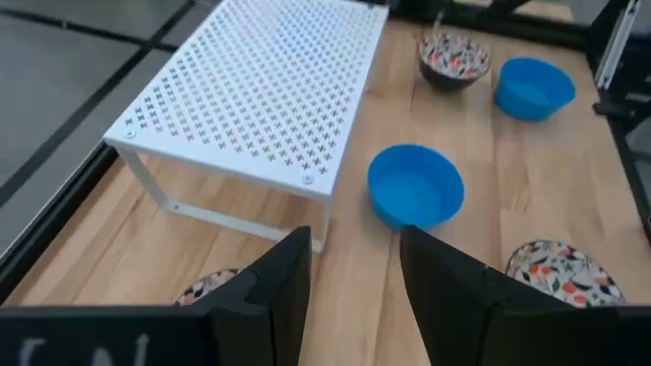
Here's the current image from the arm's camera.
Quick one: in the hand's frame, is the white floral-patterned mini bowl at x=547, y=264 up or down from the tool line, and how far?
6.2 inches down.

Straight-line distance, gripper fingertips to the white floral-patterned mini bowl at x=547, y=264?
14.4 inches.

